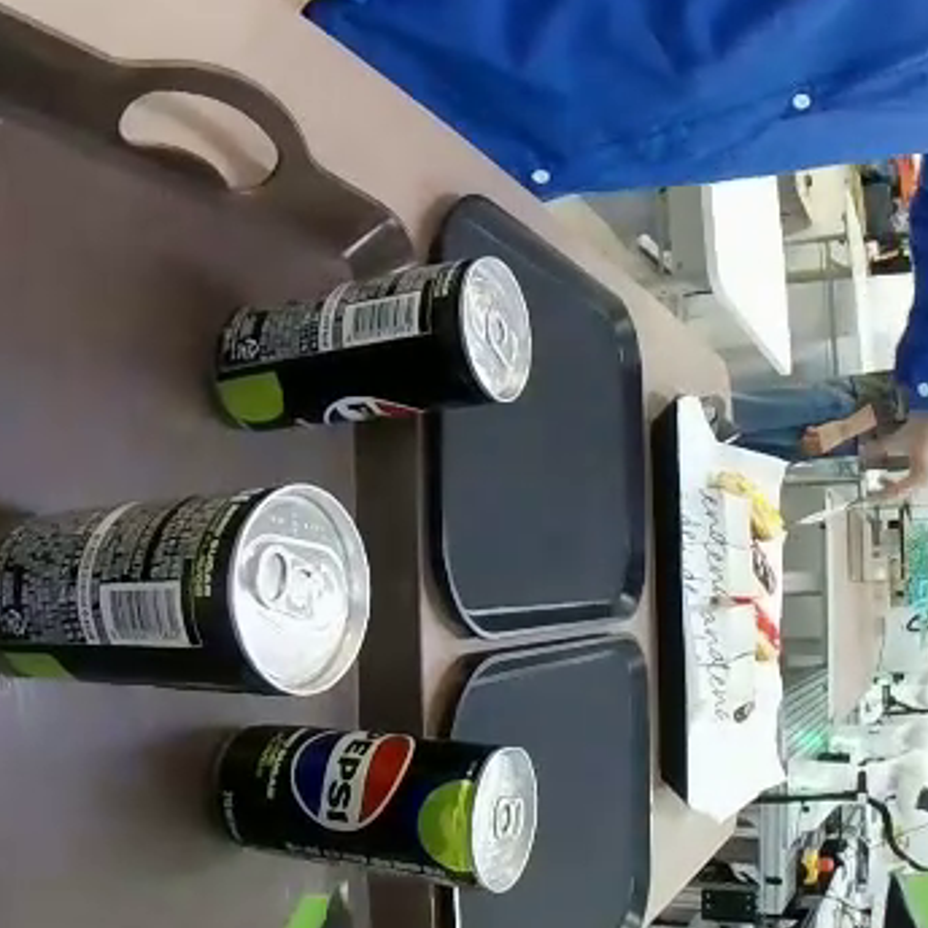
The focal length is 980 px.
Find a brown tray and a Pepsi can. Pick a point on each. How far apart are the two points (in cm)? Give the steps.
Brown tray: at (60, 265), depth ≈ 29.2 cm
Pepsi can: at (438, 810), depth ≈ 31.3 cm
Gap in the image plane ≈ 22.7 cm
Depth gap = 31.3 - 29.2 = 2.1 cm
Distance = √(gap in the image plane² + depth gap²) = √(22.7² + 2.1²) = 22.8 cm
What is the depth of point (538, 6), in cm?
52.8
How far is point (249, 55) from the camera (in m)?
0.384
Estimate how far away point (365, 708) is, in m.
0.453
